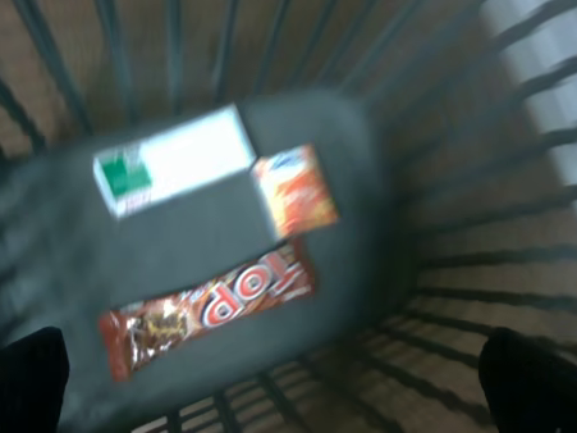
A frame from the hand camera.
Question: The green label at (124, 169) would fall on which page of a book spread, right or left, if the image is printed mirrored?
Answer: Right.

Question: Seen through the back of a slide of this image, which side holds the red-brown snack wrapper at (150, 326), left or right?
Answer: Right.

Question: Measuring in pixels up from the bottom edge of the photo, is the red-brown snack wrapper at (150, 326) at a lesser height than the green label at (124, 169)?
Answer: Yes.

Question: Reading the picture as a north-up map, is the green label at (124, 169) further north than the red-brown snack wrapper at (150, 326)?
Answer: Yes.

